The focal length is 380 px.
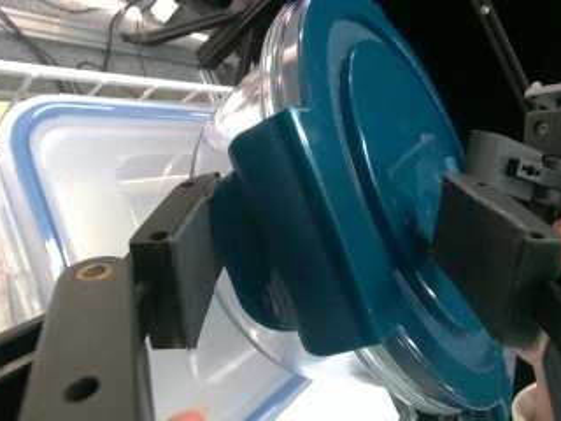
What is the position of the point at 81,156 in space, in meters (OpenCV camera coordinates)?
(-0.189, -0.051, 0.374)

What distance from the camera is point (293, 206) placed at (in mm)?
97

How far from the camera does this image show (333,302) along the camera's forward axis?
0.322 feet

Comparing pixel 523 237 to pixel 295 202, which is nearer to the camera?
pixel 523 237

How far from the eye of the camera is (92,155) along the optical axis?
38.2 centimetres

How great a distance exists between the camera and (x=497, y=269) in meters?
0.08

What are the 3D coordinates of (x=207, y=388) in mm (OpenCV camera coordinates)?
(-77, 190, 411)

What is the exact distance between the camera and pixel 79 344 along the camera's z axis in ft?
0.19

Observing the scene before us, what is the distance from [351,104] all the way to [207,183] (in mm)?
47

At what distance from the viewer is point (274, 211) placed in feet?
0.33

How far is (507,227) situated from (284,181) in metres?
0.05

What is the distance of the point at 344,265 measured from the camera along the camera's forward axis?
3.77 inches

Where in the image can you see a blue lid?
[372,176]

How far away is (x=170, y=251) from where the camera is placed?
0.256ft

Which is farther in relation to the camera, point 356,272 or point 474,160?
point 474,160

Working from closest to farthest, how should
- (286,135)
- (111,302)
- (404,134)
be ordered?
(111,302) < (286,135) < (404,134)

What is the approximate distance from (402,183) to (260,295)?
0.190 ft

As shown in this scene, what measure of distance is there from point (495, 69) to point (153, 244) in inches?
45.23
